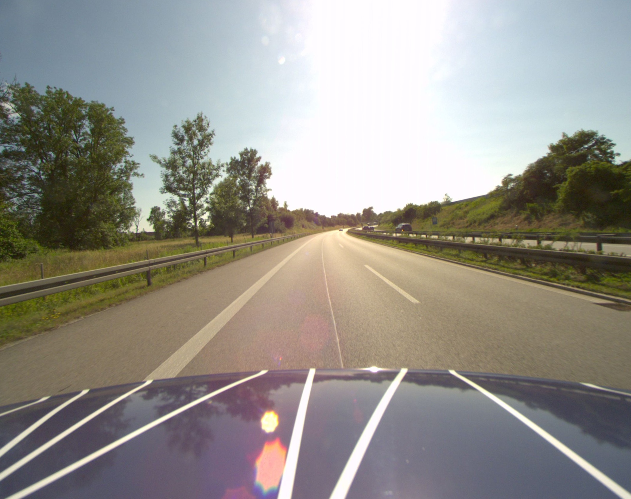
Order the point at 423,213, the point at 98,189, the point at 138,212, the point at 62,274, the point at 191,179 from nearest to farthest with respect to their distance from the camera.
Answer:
1. the point at 62,274
2. the point at 191,179
3. the point at 98,189
4. the point at 138,212
5. the point at 423,213

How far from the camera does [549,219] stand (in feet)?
95.0

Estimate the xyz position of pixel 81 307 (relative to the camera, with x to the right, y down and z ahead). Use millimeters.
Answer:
(-5858, 1438, 6809)

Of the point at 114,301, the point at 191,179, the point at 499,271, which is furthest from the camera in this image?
the point at 191,179

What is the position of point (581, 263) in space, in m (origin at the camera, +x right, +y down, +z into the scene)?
(6.25, 0.31, 6.50)

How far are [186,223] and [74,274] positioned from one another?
1125 centimetres

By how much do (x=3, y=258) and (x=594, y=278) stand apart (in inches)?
1394

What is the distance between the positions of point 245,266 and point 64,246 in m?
38.6

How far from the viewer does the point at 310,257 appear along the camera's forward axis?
52.6 ft

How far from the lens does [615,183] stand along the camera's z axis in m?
24.7

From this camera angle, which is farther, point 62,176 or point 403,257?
point 62,176

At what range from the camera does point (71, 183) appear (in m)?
38.0

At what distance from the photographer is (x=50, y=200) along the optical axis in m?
39.1

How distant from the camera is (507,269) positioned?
923 centimetres

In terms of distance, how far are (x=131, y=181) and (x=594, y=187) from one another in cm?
5747

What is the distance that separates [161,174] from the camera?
895 inches

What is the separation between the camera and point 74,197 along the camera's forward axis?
39583 mm

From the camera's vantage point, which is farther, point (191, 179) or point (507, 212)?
point (507, 212)

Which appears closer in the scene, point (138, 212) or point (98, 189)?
point (98, 189)

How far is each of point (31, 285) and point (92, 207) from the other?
43789mm

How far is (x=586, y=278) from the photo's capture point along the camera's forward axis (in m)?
6.96

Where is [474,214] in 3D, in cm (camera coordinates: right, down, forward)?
(2609, -586, 4479)

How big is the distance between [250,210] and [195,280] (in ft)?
114
